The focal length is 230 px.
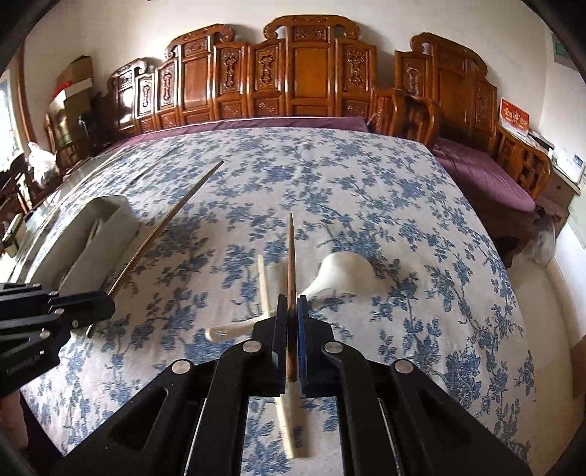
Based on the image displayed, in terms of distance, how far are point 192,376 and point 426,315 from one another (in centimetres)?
20.9

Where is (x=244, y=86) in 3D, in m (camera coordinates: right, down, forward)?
(-0.268, -0.919, 1.029)

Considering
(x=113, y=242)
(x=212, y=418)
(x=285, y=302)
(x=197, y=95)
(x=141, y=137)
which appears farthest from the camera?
(x=141, y=137)

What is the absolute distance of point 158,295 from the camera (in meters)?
0.212

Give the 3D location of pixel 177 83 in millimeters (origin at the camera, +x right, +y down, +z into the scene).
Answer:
(-752, -1073, 1045)

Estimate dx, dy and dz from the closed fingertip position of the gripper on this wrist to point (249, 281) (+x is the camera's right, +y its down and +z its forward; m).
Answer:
(-0.044, -0.002, 0.095)

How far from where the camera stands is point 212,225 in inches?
11.36

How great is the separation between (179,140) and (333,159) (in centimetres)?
49.5

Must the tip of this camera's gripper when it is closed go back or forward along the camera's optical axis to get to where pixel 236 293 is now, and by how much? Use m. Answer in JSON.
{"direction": "forward", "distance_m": 0.085}

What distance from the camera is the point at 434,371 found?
0.480 ft

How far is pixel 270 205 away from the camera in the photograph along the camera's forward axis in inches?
12.28

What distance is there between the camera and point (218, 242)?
264 millimetres

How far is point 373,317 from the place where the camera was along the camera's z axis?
7.52 inches

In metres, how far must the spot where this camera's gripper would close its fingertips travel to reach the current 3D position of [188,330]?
0.120

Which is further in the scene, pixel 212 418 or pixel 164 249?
pixel 164 249

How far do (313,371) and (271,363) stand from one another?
0.050 ft

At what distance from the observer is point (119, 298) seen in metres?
0.206

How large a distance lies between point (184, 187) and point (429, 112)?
2.408 ft

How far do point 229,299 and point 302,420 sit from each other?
13.1cm

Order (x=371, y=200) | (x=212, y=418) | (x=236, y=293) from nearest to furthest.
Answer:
(x=212, y=418) → (x=236, y=293) → (x=371, y=200)

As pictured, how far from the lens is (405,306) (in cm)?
19.6

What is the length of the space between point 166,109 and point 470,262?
1719mm

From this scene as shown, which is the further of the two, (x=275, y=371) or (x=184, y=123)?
(x=184, y=123)

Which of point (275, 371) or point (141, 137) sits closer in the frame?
point (275, 371)

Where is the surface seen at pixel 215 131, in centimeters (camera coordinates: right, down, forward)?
(-23.5, -35.4, 59.8)

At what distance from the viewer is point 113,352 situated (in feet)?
0.523

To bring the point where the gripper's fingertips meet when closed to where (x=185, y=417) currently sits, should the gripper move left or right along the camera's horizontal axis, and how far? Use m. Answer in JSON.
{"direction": "left", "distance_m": 0.034}
